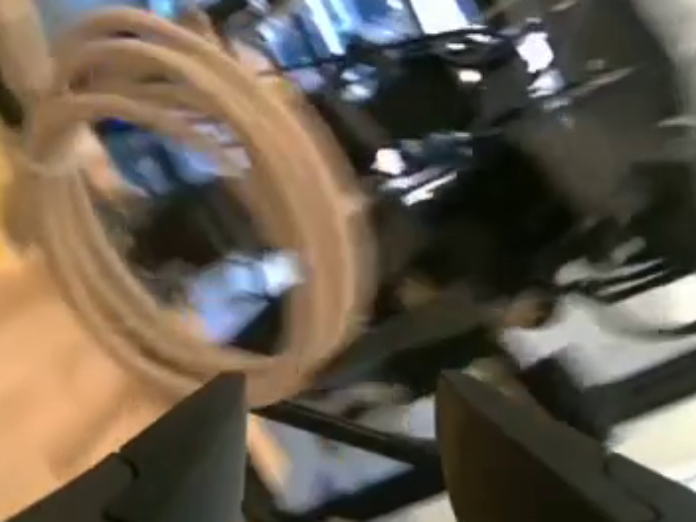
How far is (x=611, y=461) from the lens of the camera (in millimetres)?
74

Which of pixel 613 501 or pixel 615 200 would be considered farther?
pixel 615 200

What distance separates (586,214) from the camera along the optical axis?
27.6cm

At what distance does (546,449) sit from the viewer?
76 millimetres

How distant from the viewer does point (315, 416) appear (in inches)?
26.89

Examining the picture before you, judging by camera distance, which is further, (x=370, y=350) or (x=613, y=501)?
(x=370, y=350)

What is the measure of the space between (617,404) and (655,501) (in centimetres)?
65.1

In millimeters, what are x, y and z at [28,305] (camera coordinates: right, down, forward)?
(-280, 39, 535)

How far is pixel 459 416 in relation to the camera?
0.309ft

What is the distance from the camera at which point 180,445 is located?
0.073 metres

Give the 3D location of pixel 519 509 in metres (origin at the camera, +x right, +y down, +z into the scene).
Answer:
(0.020, 0.030, 0.077)

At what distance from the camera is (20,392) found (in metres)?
0.475

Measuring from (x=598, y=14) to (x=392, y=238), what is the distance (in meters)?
5.017

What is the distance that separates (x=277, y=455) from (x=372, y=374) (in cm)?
67.2

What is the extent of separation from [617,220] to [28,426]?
16.92 inches

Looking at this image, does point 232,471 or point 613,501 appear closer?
point 613,501

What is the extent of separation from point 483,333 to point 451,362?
19 millimetres

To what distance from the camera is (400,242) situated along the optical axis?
27.6cm

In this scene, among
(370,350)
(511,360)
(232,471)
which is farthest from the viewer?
(511,360)

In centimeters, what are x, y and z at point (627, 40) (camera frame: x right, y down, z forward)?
(191.8, -151.9, 469.2)

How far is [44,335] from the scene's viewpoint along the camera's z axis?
0.537m

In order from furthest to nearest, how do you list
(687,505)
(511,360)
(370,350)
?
(511,360), (370,350), (687,505)

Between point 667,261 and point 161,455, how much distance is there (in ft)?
0.948
